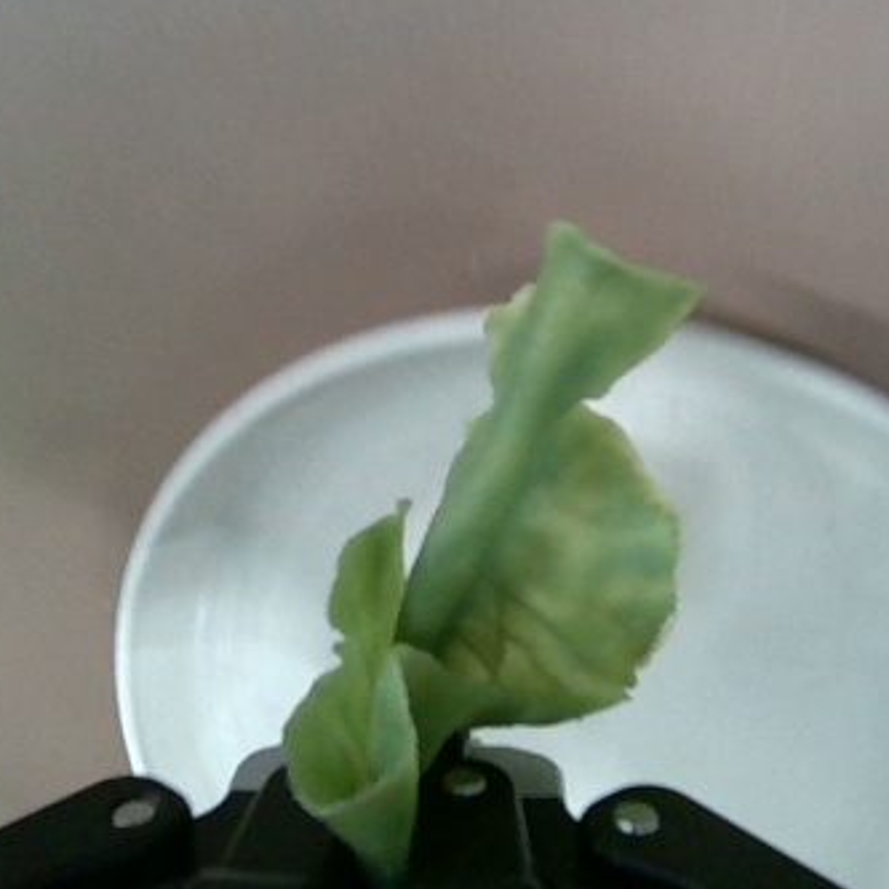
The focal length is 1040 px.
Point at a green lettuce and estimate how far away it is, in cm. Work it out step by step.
Pixel: (535, 602)
Opposite edges: (346, 842), (696, 286)
Size in pixels = sqrt((696 - 346)^2 + (842 - 286)^2) = 657 px
Actual size: about 8.0 cm
Distance = focal length * actual size / size in pixels = 1040 * 8.0 / 657 = 12.7 cm
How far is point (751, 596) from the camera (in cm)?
18.4
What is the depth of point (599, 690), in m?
0.128
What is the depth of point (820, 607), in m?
0.181
